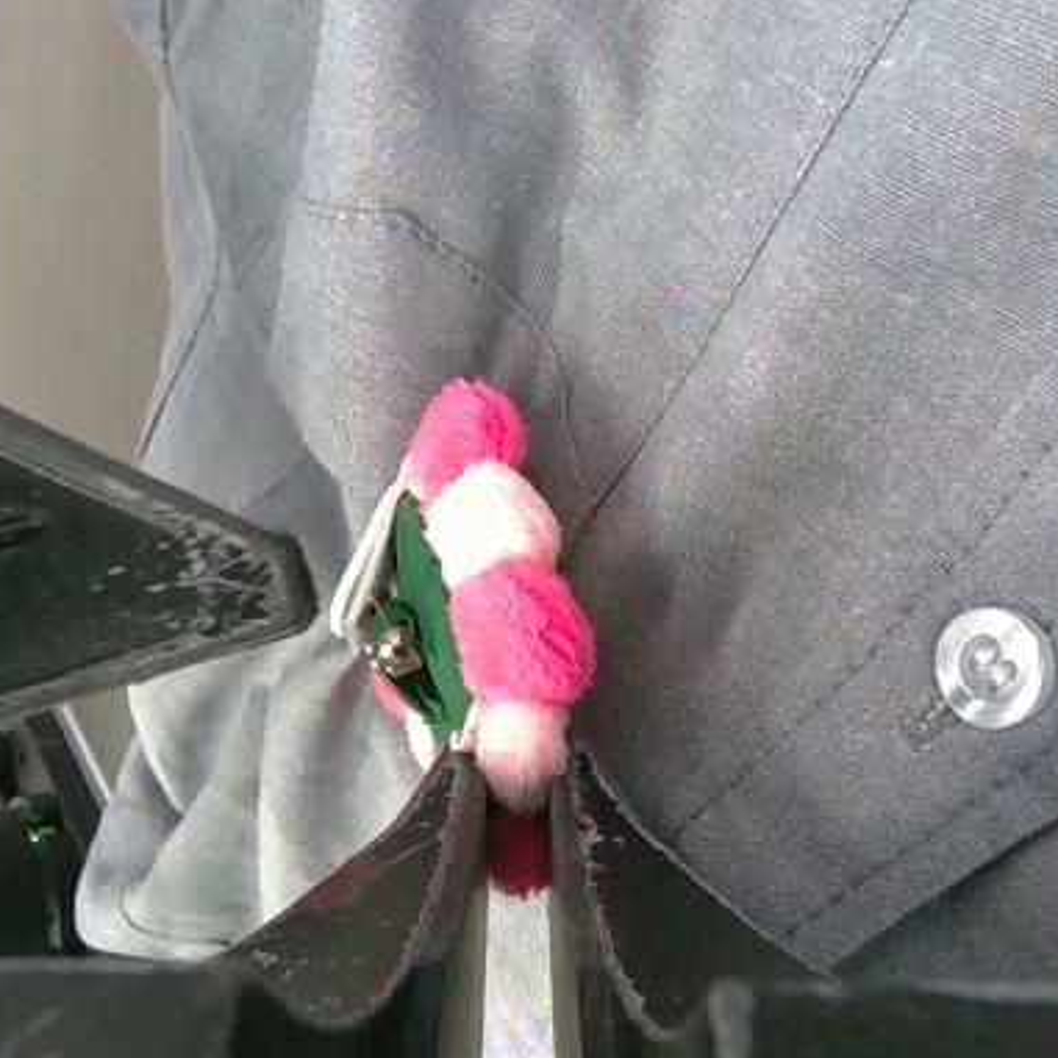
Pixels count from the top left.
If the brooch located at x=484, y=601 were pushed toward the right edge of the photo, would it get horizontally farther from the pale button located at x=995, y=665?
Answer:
no
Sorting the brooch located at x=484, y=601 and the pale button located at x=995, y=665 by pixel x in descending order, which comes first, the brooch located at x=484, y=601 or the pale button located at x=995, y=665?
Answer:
the pale button
